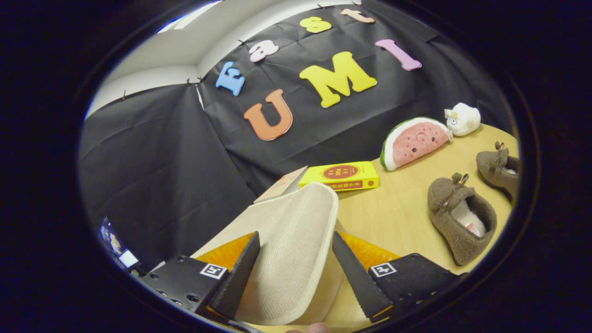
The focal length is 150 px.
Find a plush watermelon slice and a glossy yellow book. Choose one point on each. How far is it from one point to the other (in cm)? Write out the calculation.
Plush watermelon slice: at (420, 134), depth ≈ 37.4 cm
Glossy yellow book: at (344, 176), depth ≈ 47.1 cm
Offset in the image plane ≈ 31.6 cm
Depth offset = 47.1 - 37.4 = 9.7 cm
Straight-line distance = √(offset in the image plane² + depth offset²) = √(31.6² + 9.7²) = 33.1 cm
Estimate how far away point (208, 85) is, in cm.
94.2
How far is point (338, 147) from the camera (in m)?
0.807
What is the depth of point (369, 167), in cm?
49.5
